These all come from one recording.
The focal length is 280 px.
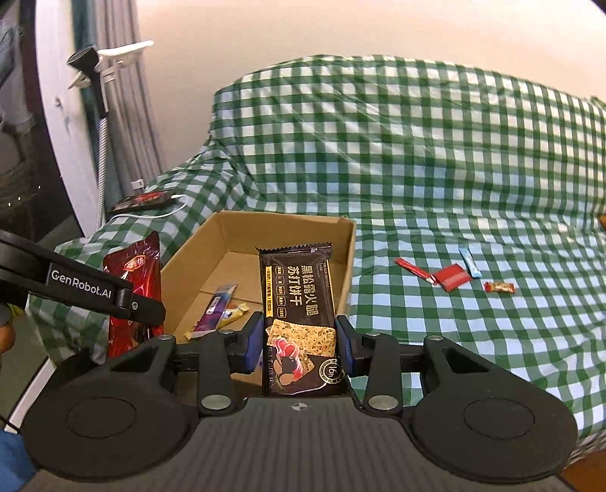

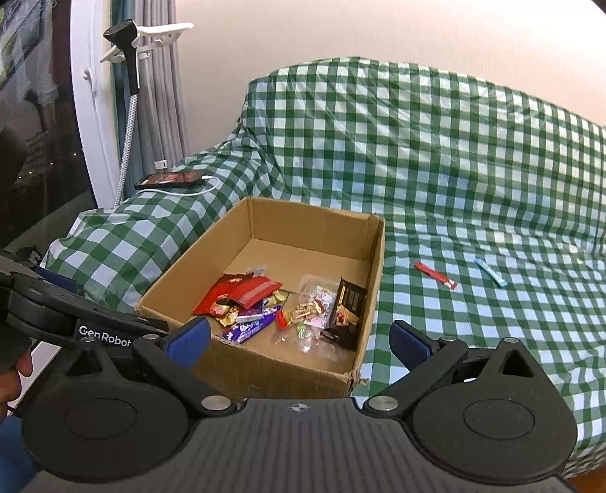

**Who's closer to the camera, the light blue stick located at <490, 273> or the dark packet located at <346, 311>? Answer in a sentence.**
Pretty sure it's the dark packet.

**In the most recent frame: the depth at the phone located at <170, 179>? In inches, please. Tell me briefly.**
Approximately 21.7 inches.

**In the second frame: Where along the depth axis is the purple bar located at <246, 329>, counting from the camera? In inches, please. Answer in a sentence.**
It's 15.2 inches away.

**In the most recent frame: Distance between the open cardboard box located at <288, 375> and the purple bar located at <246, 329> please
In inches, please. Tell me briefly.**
~5.4 inches

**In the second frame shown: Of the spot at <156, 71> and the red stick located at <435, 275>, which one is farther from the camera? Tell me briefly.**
The spot at <156, 71>, I'd say.

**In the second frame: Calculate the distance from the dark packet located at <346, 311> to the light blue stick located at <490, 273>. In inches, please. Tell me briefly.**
Best guess: 15.2 inches.

